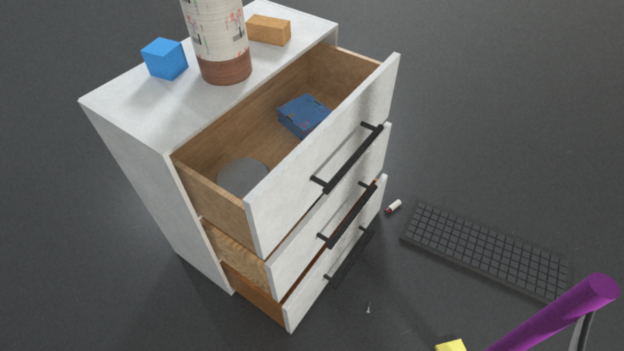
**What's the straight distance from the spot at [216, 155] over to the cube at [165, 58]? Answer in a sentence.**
The Euclidean distance from the spot at [216, 155] to the cube at [165, 58] measures 0.169m.

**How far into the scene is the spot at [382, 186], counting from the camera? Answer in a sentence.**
Measured from the camera, the spot at [382, 186] is 0.789m away.

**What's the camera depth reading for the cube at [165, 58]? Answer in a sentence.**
From the lens, the cube at [165, 58] is about 0.485m away.

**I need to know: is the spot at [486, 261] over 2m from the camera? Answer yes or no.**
No

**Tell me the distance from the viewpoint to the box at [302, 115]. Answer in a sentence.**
The box at [302, 115] lies at roughly 0.628m from the camera.

